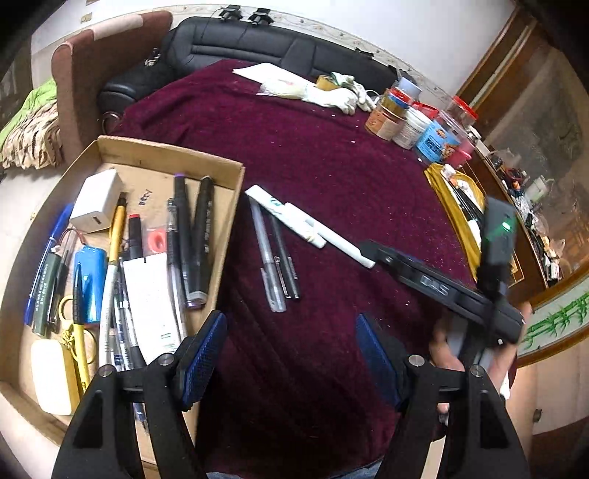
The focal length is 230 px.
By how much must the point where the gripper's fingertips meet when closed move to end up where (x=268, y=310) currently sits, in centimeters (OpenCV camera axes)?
(-2.0, 1.6, 7.1)

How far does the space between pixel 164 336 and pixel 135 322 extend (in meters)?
0.03

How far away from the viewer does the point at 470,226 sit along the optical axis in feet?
1.32

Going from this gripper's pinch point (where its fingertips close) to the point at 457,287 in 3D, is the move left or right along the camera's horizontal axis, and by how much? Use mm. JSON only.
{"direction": "right", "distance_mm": 121}

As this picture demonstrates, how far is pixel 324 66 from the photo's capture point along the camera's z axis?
1.06m

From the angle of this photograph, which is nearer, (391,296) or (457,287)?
(457,287)

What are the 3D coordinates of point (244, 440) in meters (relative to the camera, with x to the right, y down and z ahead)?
(-0.038, 0.152, 0.135)

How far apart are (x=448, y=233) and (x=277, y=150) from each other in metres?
0.38

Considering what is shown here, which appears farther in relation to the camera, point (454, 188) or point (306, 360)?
point (454, 188)

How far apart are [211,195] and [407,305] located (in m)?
0.27

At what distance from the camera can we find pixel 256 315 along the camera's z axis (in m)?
0.19

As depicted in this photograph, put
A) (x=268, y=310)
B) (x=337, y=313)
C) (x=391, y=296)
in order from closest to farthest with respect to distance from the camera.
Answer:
(x=268, y=310)
(x=337, y=313)
(x=391, y=296)

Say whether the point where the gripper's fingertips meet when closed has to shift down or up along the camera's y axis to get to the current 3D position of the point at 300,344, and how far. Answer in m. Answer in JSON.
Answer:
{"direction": "down", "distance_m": 0.049}

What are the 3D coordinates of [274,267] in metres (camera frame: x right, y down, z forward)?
(-0.016, 0.013, 0.219)

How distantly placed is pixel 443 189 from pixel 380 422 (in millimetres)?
492

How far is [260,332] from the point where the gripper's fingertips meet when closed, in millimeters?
70

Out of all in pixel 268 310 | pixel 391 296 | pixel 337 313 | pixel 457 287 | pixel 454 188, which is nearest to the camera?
pixel 457 287

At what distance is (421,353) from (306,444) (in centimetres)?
18.1

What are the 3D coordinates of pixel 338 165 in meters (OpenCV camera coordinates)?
(0.079, -0.150, 0.358)

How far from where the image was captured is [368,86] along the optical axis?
1.16 metres

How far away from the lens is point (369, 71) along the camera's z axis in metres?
1.08

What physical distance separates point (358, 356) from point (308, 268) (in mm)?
108

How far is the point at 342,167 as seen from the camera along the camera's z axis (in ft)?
1.17

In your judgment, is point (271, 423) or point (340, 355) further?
point (340, 355)

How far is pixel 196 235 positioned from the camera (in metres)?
0.18

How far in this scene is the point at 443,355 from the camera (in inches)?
6.36

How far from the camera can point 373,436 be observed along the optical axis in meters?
0.17
